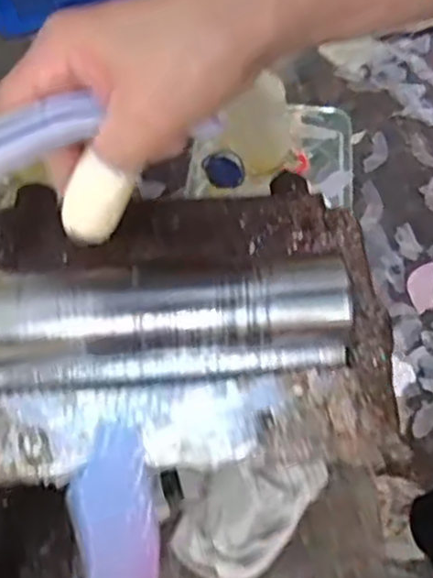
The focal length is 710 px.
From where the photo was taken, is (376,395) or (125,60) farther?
(376,395)

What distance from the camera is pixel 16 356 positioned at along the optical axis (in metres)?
0.281

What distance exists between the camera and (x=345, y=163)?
1056 millimetres

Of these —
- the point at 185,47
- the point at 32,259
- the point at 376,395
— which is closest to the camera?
the point at 185,47

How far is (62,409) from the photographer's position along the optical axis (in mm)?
304

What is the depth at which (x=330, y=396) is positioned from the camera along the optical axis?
0.304 metres

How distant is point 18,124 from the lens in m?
0.274

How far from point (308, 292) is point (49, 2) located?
5.150 feet

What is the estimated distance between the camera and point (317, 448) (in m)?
0.305

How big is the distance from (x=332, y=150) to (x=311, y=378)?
800 millimetres

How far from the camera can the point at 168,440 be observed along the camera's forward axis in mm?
304

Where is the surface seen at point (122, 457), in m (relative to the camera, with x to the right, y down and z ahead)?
(-0.036, 0.063, 0.300)

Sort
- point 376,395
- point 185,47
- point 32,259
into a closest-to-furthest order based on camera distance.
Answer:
point 185,47 < point 376,395 < point 32,259

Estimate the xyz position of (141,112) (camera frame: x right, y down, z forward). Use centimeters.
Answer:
(-2.8, -6.6, 26.1)

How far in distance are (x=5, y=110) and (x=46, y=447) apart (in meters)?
0.133

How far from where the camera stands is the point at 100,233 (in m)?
0.285

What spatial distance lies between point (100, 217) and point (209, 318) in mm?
58

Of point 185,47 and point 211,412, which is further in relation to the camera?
point 211,412

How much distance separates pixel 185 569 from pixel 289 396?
0.217m

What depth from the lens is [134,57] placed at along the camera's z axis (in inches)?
10.23

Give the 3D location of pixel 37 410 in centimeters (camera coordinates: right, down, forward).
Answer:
(-7.0, 4.6, 30.4)

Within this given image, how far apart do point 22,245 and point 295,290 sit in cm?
13.5
